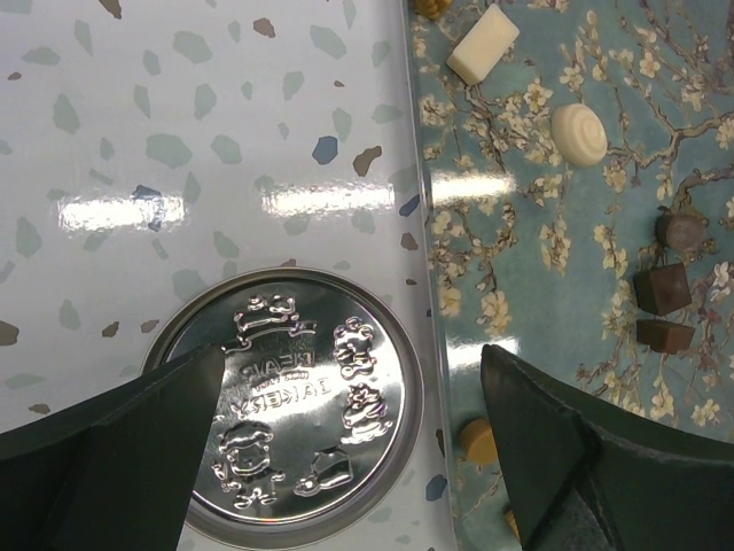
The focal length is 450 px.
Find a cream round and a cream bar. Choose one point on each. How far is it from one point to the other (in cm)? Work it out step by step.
Cream round: at (579, 134), depth ≈ 24.6 cm
Cream bar: at (482, 44), depth ≈ 22.6 cm
Offset across the image ≈ 7.1 cm
Depth offset = 24.6 − 22.6 = 2.0 cm
Total distance = √(offset across the image² + depth offset²) = √(7.1² + 2.0²) = 7.4 cm
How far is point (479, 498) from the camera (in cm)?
25.6
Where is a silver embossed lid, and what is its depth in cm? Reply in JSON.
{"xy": [301, 414], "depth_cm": 23.0}
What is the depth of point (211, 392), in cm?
13.8
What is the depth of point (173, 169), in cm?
20.9
